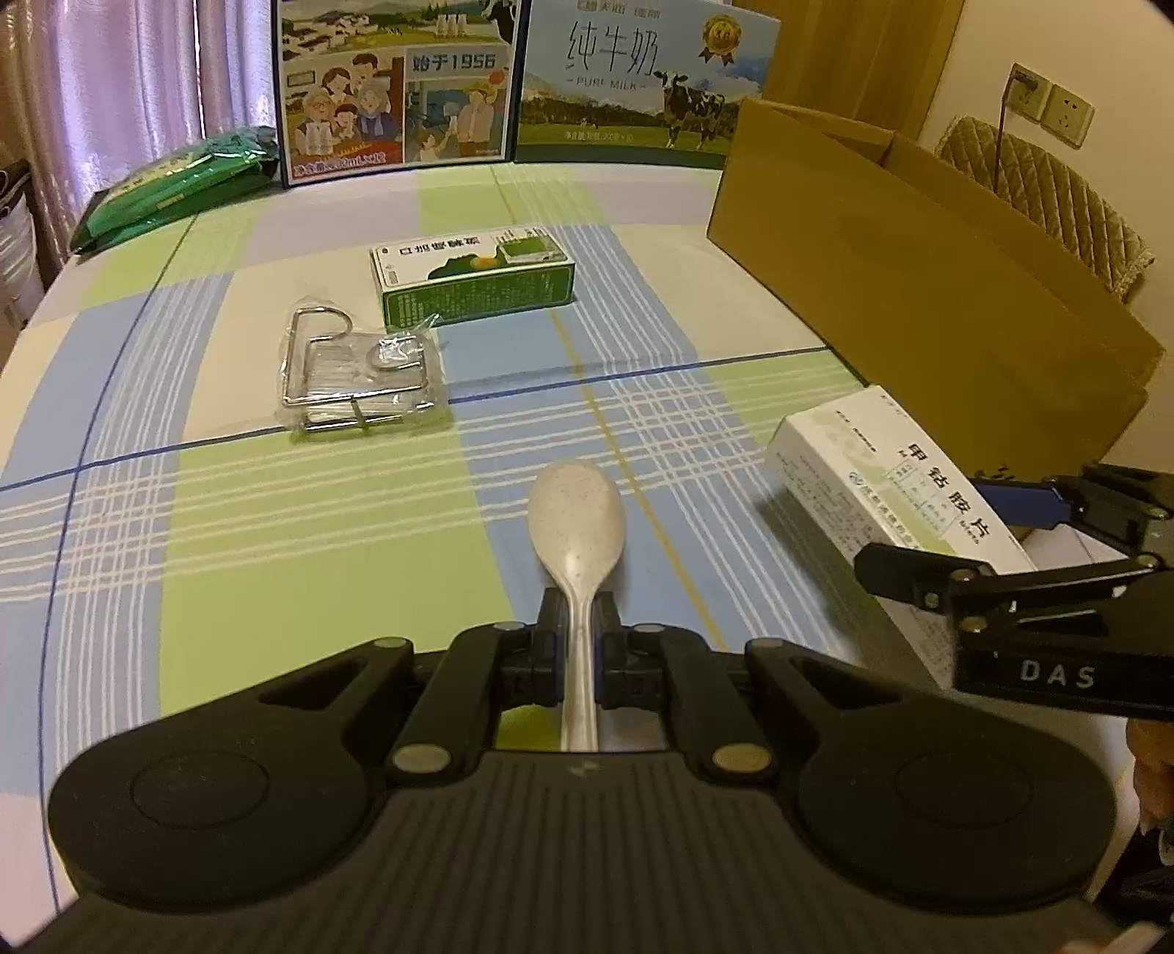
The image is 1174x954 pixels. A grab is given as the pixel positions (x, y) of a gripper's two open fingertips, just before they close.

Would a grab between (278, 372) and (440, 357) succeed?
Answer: Yes

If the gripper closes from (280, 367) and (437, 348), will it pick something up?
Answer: Yes

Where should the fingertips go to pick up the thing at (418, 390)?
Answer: [[277, 378], [440, 362]]

